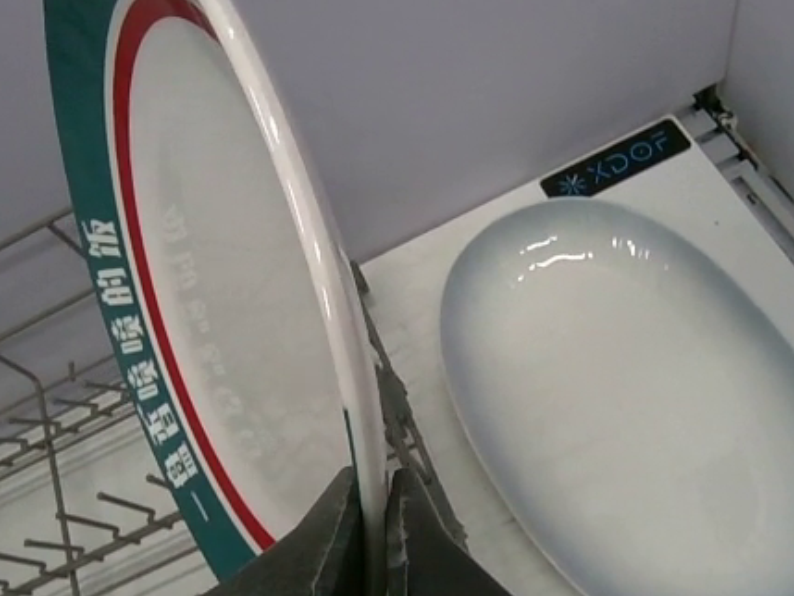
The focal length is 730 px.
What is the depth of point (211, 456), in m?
0.25
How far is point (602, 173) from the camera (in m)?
0.55
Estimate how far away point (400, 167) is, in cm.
50.8
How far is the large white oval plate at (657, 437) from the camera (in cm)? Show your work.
Actual size ≈ 19.4 cm
Edge pixels: (519, 521), (775, 329)
Size in pixels = √((775 - 519)² + (521 - 329)²) = 320 px
Distance = focal length × actual size / size in pixels = 730 × 19.4 / 320 = 44.3 cm
